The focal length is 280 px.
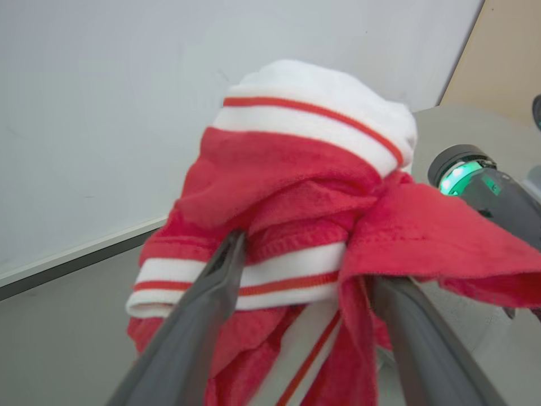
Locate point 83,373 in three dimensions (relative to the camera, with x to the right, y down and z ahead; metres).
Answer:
(-0.374, 0.340, 0.550)

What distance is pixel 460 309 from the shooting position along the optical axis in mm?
390

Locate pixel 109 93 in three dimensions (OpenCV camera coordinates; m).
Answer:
(-0.317, -0.217, 0.576)

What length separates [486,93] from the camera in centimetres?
125.3

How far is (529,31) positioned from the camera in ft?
3.446

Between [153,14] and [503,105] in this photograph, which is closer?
[153,14]

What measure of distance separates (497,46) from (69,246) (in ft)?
5.868

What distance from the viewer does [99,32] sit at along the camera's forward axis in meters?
0.517

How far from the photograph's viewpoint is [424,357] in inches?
2.27

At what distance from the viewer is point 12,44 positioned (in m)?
0.457

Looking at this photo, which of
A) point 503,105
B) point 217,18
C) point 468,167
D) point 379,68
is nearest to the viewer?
point 468,167

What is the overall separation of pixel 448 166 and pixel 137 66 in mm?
610

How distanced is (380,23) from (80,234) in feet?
3.650

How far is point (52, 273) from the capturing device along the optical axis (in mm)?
681

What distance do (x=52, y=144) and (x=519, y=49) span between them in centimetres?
169.9

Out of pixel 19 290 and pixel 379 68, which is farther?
pixel 379 68

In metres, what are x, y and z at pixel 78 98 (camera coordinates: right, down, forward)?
(-0.363, -0.197, 0.550)

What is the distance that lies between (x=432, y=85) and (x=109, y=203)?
1562 mm

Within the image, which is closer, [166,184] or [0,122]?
[0,122]

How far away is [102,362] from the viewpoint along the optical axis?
0.570 meters

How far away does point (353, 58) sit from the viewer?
3.091ft

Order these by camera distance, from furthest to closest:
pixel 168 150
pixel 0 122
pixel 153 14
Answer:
pixel 168 150 → pixel 153 14 → pixel 0 122

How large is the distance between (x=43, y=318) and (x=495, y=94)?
6.127 ft
